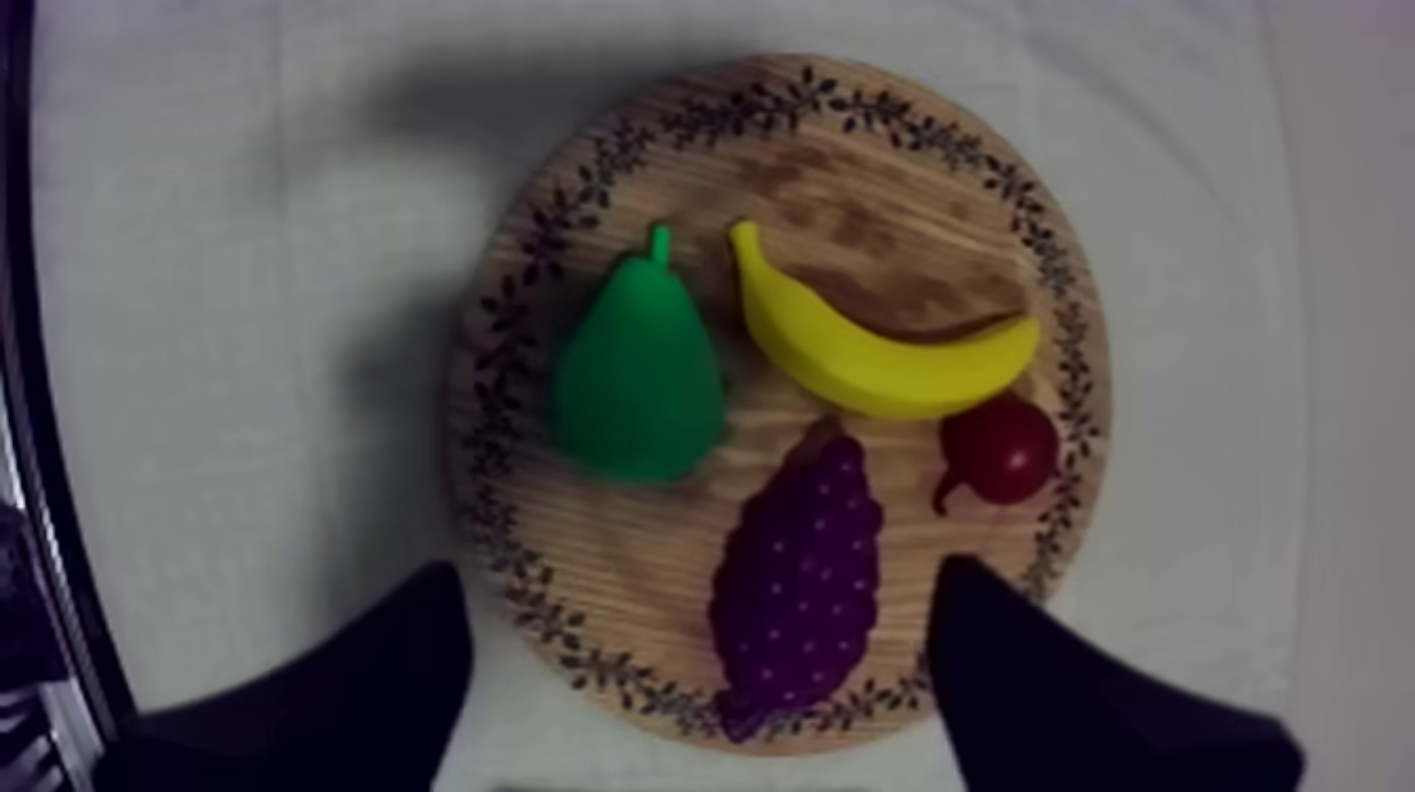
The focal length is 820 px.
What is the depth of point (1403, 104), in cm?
34.3
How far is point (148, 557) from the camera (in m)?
0.274
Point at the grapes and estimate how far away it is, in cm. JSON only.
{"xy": [801, 571], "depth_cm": 30.4}
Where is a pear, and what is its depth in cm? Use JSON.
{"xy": [639, 380], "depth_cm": 27.7}
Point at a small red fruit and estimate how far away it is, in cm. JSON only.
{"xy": [1003, 451], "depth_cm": 33.1}
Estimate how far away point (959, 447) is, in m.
0.348
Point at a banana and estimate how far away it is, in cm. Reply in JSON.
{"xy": [885, 348], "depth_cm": 31.7}
